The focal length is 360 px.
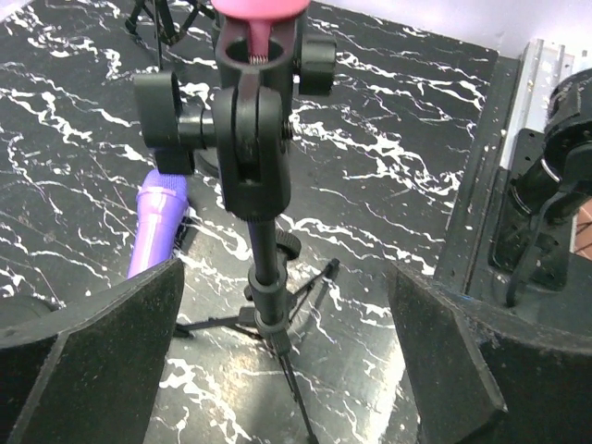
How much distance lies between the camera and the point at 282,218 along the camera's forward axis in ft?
1.249

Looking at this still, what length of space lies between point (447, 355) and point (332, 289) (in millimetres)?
251

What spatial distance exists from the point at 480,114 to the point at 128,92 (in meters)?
0.458

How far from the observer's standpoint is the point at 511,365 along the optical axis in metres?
0.067

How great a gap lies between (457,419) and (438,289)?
0.035 m

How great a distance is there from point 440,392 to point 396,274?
4.9cm

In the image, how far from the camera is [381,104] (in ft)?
1.522

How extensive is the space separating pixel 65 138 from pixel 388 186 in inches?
15.26

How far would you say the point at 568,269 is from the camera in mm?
355

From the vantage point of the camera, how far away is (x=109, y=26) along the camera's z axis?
1.784 feet

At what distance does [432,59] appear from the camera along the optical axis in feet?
1.668

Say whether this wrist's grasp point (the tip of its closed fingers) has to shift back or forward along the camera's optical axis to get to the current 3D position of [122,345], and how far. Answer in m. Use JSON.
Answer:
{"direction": "back", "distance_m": 0.053}

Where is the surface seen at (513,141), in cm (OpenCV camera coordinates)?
(27.5, -10.3, 43.9)

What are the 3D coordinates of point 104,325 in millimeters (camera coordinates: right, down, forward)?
(-45, 24, 87)

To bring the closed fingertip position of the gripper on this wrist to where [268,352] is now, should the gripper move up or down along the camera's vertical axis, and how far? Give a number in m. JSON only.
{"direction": "down", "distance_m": 0.093}

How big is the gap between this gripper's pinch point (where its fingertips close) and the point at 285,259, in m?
0.033

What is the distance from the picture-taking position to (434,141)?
1.428ft

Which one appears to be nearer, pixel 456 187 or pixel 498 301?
pixel 498 301

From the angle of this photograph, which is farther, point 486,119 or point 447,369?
point 486,119

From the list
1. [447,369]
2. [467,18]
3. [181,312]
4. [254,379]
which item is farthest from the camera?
[467,18]

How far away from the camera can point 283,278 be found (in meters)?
0.175

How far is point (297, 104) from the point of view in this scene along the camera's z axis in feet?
1.516

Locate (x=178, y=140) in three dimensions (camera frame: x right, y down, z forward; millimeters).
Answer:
(-27, -21, 88)

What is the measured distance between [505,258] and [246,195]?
34.5 cm

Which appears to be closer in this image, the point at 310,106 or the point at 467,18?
the point at 310,106

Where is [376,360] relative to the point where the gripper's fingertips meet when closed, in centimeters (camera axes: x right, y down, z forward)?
(7.7, 9.9, 16.3)

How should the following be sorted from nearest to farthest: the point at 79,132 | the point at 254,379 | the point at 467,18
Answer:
the point at 254,379, the point at 79,132, the point at 467,18
